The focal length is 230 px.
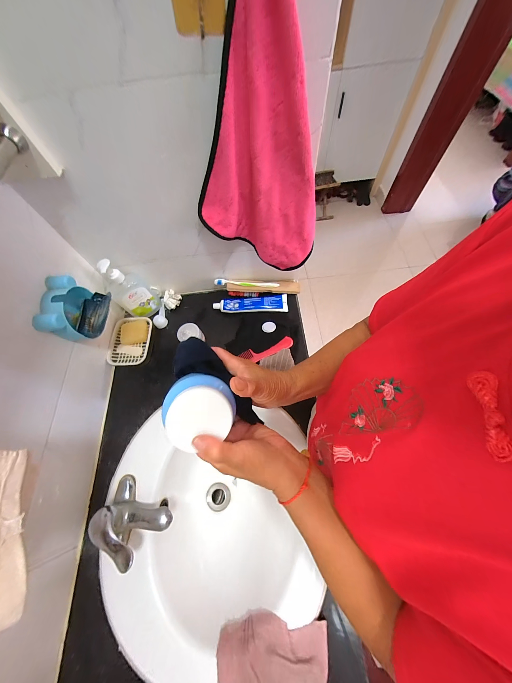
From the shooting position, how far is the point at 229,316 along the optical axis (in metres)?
0.694

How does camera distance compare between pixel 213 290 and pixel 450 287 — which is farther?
pixel 213 290

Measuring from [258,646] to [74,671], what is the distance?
0.325 meters

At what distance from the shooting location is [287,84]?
283 millimetres

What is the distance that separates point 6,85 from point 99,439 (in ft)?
2.004

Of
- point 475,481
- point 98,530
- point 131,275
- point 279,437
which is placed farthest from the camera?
point 131,275

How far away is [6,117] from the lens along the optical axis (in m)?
0.310

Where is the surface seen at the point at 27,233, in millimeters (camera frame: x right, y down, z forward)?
(-452, -213, 453)

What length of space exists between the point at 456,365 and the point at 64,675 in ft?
2.496

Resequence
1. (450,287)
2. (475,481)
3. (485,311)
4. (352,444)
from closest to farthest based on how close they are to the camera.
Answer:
(475,481) → (485,311) → (450,287) → (352,444)

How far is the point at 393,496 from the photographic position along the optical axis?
0.188 meters

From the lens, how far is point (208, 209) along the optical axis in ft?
1.458

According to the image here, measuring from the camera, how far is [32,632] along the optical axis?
0.387 m

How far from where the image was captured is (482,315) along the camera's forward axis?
0.589 ft

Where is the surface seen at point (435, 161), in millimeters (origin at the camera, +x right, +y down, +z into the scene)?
(1267, -1269, 1610)

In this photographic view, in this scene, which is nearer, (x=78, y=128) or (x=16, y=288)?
(x=78, y=128)

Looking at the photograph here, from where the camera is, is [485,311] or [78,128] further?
[78,128]

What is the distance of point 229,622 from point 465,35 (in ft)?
7.531

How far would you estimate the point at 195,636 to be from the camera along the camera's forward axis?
0.392 meters

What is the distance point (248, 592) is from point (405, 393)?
1.721 ft

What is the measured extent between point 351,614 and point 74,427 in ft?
1.882

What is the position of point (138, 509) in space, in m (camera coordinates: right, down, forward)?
(-0.225, 0.321, 0.436)

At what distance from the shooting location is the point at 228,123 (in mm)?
325
